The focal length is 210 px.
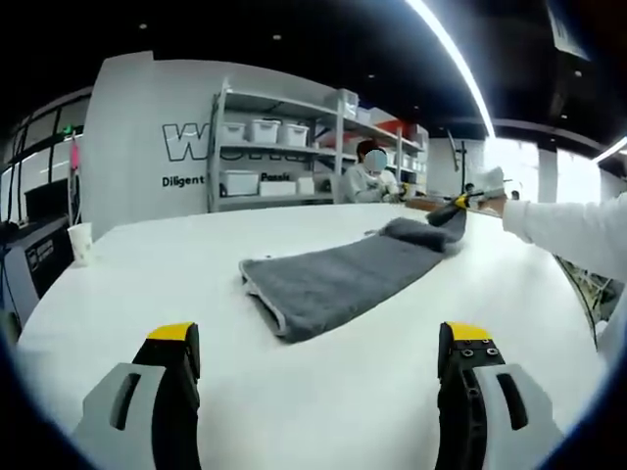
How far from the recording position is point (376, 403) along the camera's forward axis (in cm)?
10.4

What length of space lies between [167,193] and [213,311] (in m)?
2.434

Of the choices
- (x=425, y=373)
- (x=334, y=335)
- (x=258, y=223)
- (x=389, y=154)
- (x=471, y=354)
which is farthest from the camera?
(x=389, y=154)

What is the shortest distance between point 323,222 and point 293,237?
214 millimetres

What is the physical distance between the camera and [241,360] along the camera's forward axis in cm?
14.1

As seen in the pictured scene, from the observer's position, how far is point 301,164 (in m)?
2.968

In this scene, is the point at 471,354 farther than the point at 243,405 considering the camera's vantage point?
No

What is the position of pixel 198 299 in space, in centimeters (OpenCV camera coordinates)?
(-14.8, 8.1, 22.0)

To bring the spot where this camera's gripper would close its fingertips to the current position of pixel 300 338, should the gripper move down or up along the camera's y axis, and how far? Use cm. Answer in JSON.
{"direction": "down", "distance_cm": 4.4}

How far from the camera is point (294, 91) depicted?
2578 mm

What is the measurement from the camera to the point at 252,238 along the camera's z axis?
0.490 metres

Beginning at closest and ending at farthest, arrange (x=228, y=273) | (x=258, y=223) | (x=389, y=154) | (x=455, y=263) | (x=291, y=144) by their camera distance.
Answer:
(x=228, y=273) → (x=455, y=263) → (x=258, y=223) → (x=291, y=144) → (x=389, y=154)

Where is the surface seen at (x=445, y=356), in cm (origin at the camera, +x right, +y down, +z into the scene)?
(6.1, 5.8, 7.2)

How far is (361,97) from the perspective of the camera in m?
3.375

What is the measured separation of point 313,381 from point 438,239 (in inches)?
16.61

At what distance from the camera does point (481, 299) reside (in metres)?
0.220

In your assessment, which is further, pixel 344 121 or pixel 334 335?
pixel 344 121

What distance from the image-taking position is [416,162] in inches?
153.92

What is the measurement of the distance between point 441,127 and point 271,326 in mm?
6177

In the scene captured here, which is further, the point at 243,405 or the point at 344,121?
the point at 344,121

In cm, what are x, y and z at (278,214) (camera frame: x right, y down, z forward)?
(-15.4, -7.9, 82.5)

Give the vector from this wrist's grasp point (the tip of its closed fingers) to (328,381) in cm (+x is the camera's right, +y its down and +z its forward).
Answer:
(1.1, 6.0, 0.4)

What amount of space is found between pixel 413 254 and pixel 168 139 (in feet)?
8.566

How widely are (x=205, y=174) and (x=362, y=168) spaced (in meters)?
1.801

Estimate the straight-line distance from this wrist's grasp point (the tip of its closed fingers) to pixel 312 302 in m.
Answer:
0.109

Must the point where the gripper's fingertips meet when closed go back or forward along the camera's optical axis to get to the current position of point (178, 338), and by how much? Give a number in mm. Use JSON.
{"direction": "back", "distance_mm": 49}

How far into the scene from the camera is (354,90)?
10.227 ft
